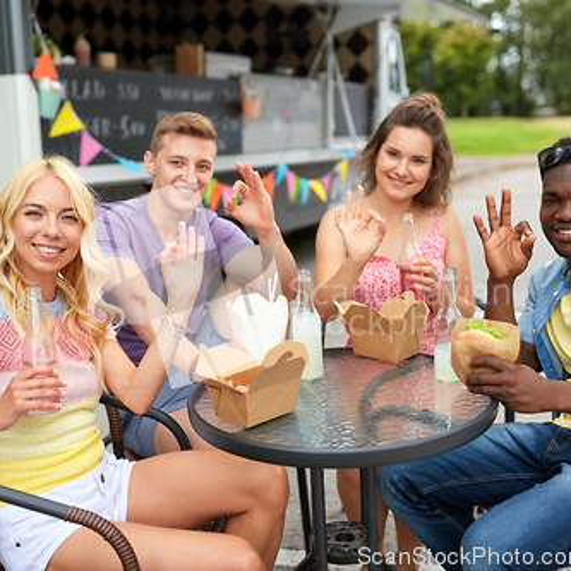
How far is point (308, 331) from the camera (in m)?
1.774
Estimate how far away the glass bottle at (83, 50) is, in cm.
562.1
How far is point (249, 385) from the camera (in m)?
1.486
